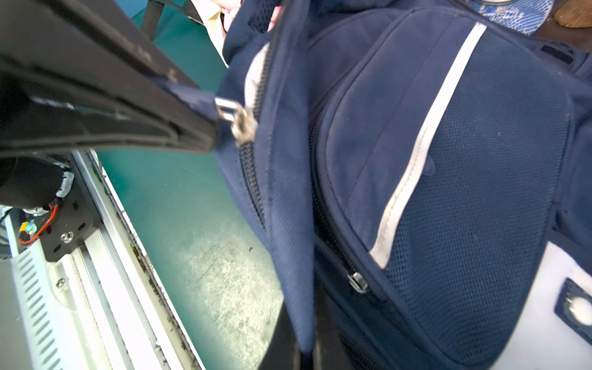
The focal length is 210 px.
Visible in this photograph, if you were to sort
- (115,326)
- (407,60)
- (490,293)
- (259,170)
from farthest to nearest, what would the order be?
(115,326) > (407,60) > (490,293) > (259,170)

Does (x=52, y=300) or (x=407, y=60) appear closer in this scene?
(x=407, y=60)

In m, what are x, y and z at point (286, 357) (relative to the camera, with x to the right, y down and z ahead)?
(-0.002, 0.048, 0.060)

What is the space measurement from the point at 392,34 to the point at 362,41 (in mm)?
20

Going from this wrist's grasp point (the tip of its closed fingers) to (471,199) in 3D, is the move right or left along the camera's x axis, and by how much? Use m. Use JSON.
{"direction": "right", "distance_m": 0.102}

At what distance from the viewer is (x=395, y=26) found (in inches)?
5.71

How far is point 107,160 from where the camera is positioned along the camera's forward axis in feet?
1.060

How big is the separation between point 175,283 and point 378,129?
0.858 ft

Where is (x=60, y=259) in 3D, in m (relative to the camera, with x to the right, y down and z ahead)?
(-0.307, 0.097, 0.272)

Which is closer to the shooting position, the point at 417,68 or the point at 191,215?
the point at 417,68

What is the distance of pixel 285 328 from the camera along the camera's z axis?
0.226 ft

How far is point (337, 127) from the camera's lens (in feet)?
0.349

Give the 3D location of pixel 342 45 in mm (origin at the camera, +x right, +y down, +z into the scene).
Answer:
(32, -83, 138)

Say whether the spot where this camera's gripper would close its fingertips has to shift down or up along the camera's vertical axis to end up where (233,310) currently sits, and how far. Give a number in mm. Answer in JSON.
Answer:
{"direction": "down", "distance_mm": 78}

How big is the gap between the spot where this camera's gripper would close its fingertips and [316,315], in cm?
2.7

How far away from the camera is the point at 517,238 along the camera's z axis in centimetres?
12.0

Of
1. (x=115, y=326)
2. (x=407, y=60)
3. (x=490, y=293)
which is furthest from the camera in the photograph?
(x=115, y=326)

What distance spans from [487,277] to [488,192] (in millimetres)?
45

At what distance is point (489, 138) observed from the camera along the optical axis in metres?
0.134

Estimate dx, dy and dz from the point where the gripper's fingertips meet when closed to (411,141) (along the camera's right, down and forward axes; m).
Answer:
(0.066, -0.071, 0.023)

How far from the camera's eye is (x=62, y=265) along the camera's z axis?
0.268 meters

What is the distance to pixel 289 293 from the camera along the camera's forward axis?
7.1 centimetres

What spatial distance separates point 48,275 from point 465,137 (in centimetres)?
46.5

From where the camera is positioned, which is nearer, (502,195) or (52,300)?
(502,195)

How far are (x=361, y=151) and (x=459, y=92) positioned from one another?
9.1 centimetres

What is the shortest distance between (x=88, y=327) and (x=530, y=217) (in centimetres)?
41.6

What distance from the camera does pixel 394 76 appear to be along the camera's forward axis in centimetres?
13.0
